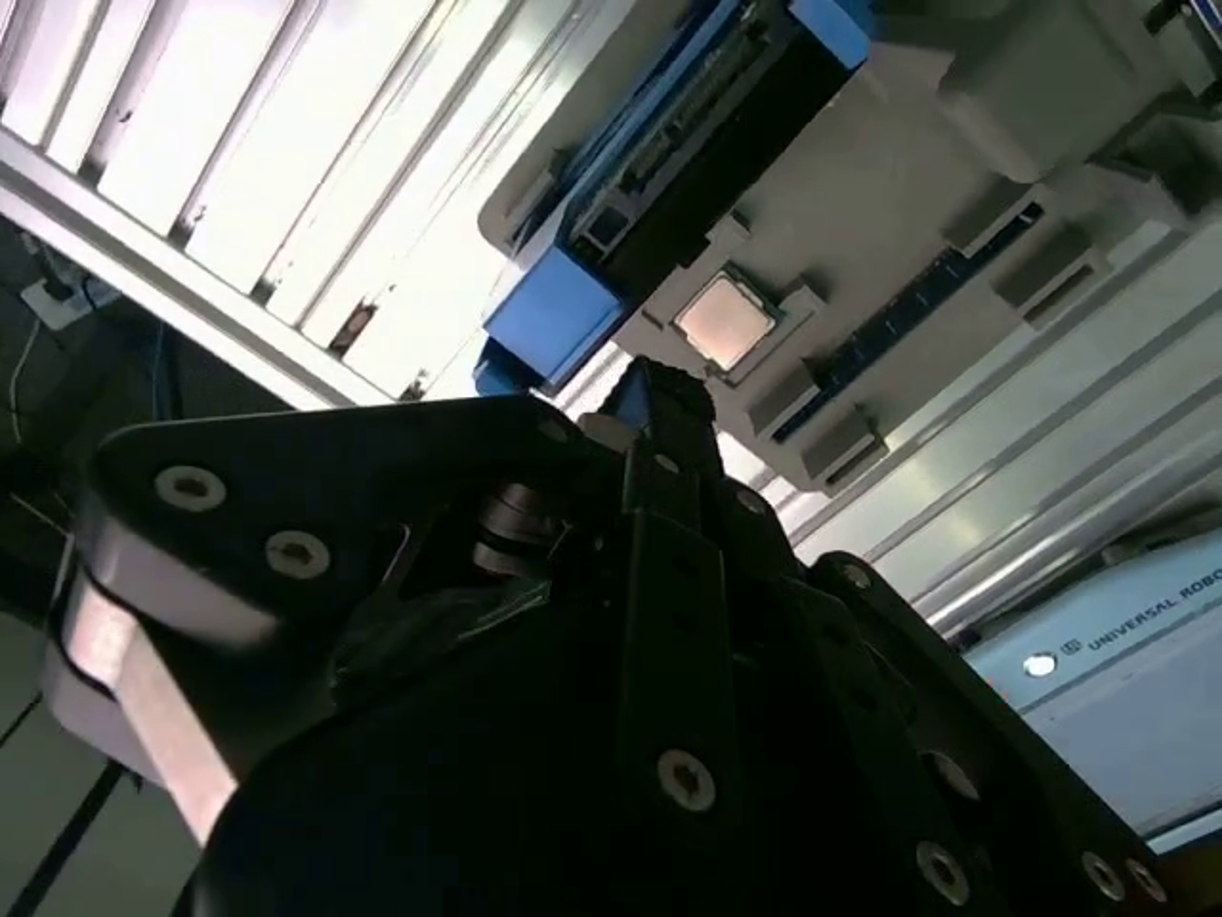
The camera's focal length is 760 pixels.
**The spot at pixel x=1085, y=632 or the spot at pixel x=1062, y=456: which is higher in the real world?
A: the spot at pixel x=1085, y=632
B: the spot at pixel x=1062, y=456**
A

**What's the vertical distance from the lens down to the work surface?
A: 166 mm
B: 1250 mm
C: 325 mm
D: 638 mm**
C

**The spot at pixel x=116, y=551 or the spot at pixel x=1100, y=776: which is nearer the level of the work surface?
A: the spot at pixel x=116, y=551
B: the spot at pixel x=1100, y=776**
B

